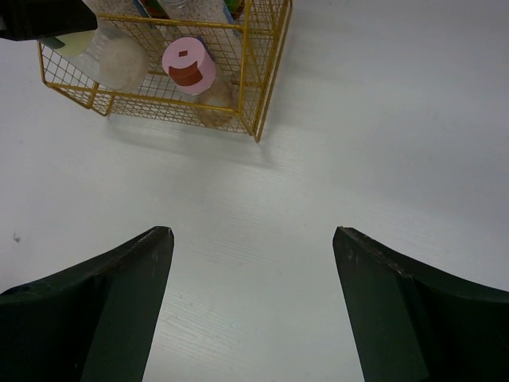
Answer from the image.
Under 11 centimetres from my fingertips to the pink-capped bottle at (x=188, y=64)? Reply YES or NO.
NO
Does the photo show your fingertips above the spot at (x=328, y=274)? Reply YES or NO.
YES
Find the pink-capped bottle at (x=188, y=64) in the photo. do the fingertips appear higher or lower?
lower
